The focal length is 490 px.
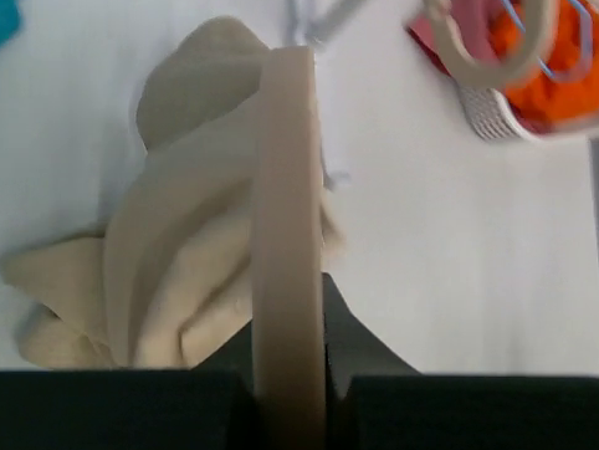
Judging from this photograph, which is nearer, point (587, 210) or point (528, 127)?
point (528, 127)

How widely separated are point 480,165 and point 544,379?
0.733 m

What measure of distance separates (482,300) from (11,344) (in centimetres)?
56.9

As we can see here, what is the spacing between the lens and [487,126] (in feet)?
2.237

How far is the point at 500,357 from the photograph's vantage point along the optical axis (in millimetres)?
677

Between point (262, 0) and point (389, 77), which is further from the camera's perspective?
point (389, 77)

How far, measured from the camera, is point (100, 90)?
0.503 meters

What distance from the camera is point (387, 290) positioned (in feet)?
2.013

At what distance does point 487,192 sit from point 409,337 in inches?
10.08

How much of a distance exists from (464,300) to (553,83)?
312mm

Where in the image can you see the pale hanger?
(286,230)

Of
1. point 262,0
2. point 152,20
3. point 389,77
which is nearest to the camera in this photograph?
point 152,20

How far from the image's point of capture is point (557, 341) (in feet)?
2.395

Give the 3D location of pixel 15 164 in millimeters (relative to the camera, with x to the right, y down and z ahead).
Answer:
(-268, -57, 461)

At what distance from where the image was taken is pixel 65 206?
1.553 ft

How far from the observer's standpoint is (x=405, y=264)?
63.2 centimetres

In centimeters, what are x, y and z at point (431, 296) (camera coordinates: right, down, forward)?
(17.6, 9.5, 64.2)

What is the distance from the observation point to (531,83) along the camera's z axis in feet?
2.072
